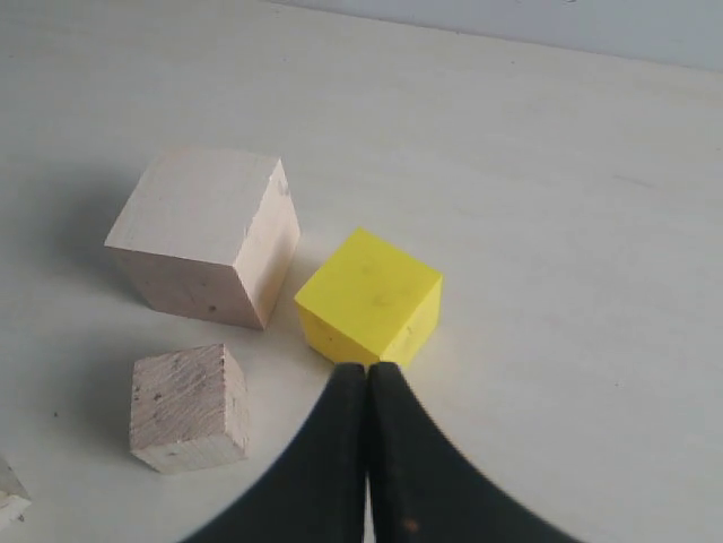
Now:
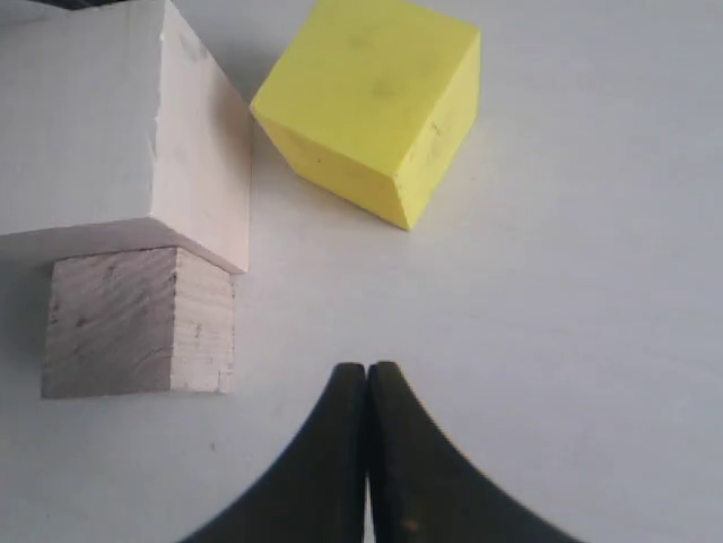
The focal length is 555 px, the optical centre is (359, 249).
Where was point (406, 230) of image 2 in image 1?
hidden
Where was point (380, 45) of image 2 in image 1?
[380, 274]
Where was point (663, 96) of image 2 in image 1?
[559, 332]
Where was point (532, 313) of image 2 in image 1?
hidden
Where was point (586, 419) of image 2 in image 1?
out of view
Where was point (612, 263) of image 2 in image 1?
[520, 441]
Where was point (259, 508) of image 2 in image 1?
on the gripper
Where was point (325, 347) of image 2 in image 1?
hidden
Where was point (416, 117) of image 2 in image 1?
[398, 321]
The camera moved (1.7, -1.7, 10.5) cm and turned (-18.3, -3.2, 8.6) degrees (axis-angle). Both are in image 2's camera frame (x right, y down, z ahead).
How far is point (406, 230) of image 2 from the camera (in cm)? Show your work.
Match in image 1: hidden, so can't triangulate
Estimated depth: about 23.8 cm
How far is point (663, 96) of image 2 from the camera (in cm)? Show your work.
Match in image 1: (559, 332)
Lens distortion: small
Corrected for the turn = (559, 332) rotated by (18.3, 3.2, -8.6) degrees = (595, 119)
Parallax in x = 595 - 663 = -68 px
Pixels from centre = 595 - 359 = 236 px
Depth = (focal length * move right - pixels from centre * move ahead) / parallax = (555 * 1.7 - 236 * 10.5) / (-68) = (943.5 - 2478) / (-68) = -1534.5 / (-68) = 22.6 cm
